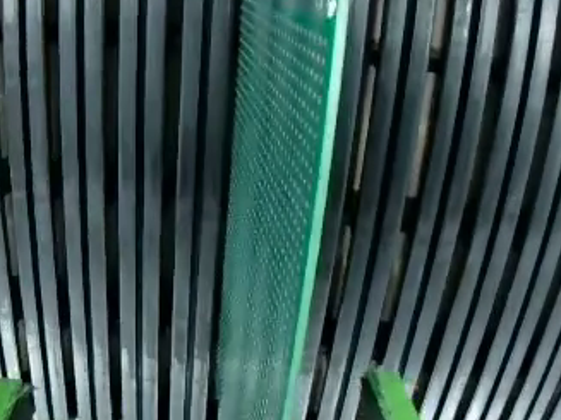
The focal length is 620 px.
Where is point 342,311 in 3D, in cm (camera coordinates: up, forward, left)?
(-2.9, 17.7, -1.8)

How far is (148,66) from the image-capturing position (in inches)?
5.82

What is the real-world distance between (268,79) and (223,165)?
0.051m

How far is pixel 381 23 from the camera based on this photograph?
14.6 centimetres

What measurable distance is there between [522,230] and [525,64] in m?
0.047

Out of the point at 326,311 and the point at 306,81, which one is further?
the point at 326,311

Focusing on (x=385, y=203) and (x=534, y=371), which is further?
(x=534, y=371)

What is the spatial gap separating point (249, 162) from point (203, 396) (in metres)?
0.091

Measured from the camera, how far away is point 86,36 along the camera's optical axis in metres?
0.145

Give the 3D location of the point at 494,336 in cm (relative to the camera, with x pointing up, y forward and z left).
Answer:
(-3.8, 17.9, -6.6)

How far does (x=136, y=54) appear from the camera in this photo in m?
0.147

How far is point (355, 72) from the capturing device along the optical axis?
0.487 ft

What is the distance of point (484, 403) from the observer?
190 mm

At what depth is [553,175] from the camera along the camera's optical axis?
157mm

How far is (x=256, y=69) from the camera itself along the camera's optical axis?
125 millimetres

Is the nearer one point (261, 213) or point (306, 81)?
point (306, 81)

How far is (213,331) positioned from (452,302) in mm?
71

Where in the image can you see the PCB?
(283, 208)
